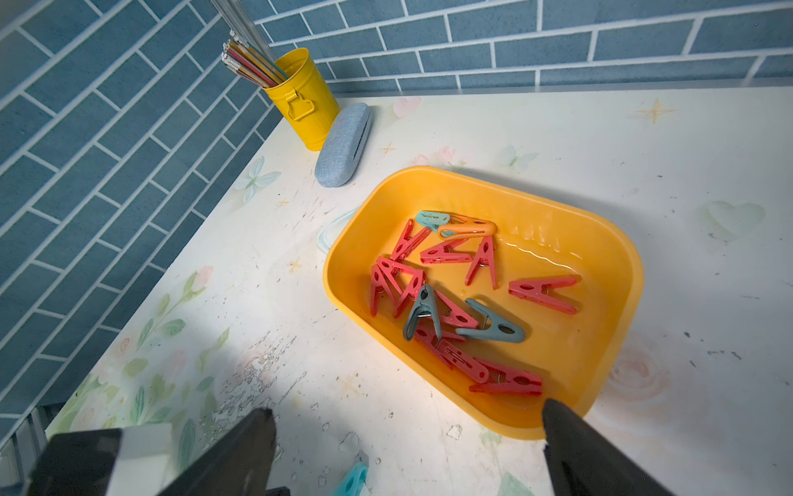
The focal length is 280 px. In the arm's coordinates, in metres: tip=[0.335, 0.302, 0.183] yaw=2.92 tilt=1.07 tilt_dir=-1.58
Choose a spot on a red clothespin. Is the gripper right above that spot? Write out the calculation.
Red clothespin: at (533, 290)
Where the gripper would land: (475, 436)
Gap right in the image ≈ 0.069 m
Gap up in the image ≈ 0.108 m
Image right, in the arm's axes = (cos(yaw), sin(yaw)) = (cos(2.92), sin(2.92)) = (-0.976, 0.220)
Image up, in the arm's axes = (-sin(yaw), cos(yaw)) = (-0.220, -0.976)
Move = gap right · image right + gap up · image up = 0.069 · (-0.976, 0.220) + 0.108 · (-0.220, -0.976) = (-0.091, -0.090) m
New position = tip + move = (0.335, 0.302) + (-0.091, -0.090) = (0.244, 0.212) m
Distance to move = √((-0.091)² + (-0.090)²) = 0.128 m
Lined up (within 0.02 m)? 0.128 ≥ 0.02, so no
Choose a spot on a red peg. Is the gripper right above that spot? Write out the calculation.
Red peg: at (483, 259)
Where the gripper would land: (475, 436)
Gap right in the image ≈ 0.029 m
Gap up in the image ≈ 0.147 m
Image right, in the arm's axes = (cos(yaw), sin(yaw)) = (cos(2.92), sin(2.92)) = (-0.976, 0.220)
Image up, in the arm's axes = (-sin(yaw), cos(yaw)) = (-0.220, -0.976)
Move = gap right · image right + gap up · image up = 0.029 · (-0.976, 0.220) + 0.147 · (-0.220, -0.976) = (-0.061, -0.137) m
New position = tip + move = (0.335, 0.302) + (-0.061, -0.137) = (0.274, 0.165) m
Distance to move = √((-0.061)² + (-0.137)²) = 0.150 m
Lined up (within 0.02 m)? 0.150 ≥ 0.02, so no
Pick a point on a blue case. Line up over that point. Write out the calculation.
Blue case: at (343, 149)
Where the gripper would land: (475, 436)
Gap right in the image ≈ -0.147 m
Gap up in the image ≈ 0.351 m
Image right, in the arm's axes = (cos(yaw), sin(yaw)) = (cos(2.92), sin(2.92)) = (-0.976, 0.220)
Image up, in the arm's axes = (-sin(yaw), cos(yaw)) = (-0.220, -0.976)
Move = gap right · image right + gap up · image up = -0.147 · (-0.976, 0.220) + 0.351 · (-0.220, -0.976) = (0.066, -0.375) m
New position = tip + move = (0.335, 0.302) + (0.066, -0.375) = (0.401, -0.073) m
Distance to move = √(0.066² + (-0.375)²) = 0.381 m
Already lined up (within 0.02 m)? 0.381 ≥ 0.02, so no
